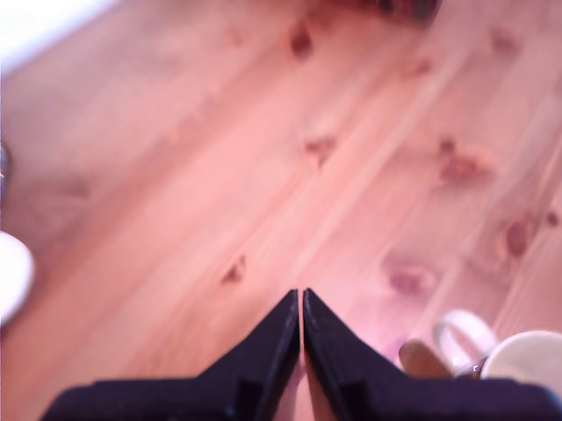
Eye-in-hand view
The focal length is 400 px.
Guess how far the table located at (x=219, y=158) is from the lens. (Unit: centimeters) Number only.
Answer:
36.7
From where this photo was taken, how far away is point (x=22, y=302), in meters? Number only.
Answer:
0.299
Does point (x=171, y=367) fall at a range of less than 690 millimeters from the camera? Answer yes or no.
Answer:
yes
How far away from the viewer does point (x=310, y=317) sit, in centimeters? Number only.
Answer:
10.5
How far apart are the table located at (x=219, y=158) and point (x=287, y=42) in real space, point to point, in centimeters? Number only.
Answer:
17.1
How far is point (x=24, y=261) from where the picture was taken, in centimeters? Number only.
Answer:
29.5
